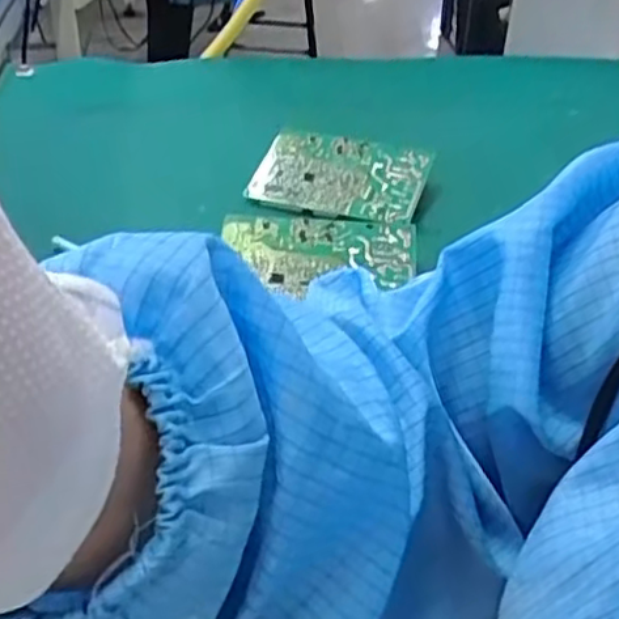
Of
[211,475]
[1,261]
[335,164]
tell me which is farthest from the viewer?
[335,164]

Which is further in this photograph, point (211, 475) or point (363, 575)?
point (363, 575)

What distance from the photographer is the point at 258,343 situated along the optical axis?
0.672 ft

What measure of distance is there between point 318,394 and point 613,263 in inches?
4.83

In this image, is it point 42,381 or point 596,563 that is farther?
point 596,563

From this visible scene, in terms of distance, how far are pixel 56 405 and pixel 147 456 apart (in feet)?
0.12

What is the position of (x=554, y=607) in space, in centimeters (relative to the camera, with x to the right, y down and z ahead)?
(6.9, 8.4, 23.6)

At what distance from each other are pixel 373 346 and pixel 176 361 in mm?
111

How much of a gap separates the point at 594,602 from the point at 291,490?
0.09 metres

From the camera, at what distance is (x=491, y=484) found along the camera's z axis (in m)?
0.30

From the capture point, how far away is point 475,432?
30.7cm

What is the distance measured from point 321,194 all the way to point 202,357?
1.678 feet

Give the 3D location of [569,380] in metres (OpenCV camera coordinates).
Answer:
(0.087, 0.024, 0.280)

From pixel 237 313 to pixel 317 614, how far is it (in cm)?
8.6

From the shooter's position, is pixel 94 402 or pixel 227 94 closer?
pixel 94 402

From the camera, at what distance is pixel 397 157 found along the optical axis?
715mm

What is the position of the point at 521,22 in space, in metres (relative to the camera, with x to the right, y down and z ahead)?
(0.637, -0.860, 2.501)

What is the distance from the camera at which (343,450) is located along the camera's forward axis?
20.7cm

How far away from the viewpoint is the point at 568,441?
0.28 m

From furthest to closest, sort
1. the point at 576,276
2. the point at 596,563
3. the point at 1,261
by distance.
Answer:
the point at 576,276 → the point at 596,563 → the point at 1,261

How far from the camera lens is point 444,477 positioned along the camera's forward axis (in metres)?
0.29

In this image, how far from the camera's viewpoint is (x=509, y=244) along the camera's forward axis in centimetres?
27.8

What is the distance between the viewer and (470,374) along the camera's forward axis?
12.02 inches
